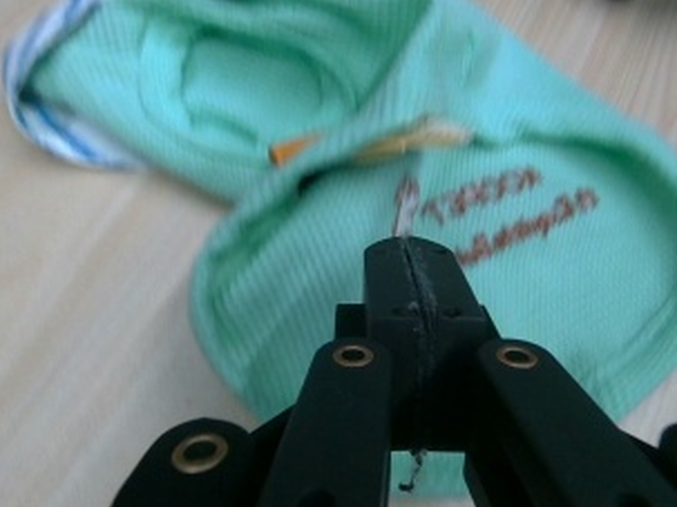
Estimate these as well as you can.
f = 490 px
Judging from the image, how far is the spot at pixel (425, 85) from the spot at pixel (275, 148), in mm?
About 54 millimeters, straight-line.
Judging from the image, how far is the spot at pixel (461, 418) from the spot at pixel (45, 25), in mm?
About 186 millimeters, straight-line.
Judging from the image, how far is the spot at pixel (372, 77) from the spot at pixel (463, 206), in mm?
About 58 millimeters, straight-line.
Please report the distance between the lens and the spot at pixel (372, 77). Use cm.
Somewhere near 17.5 centimeters.
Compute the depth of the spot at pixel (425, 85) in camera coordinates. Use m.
Looks like 0.160 meters.
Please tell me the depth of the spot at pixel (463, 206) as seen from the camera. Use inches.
Looks like 6.5 inches.
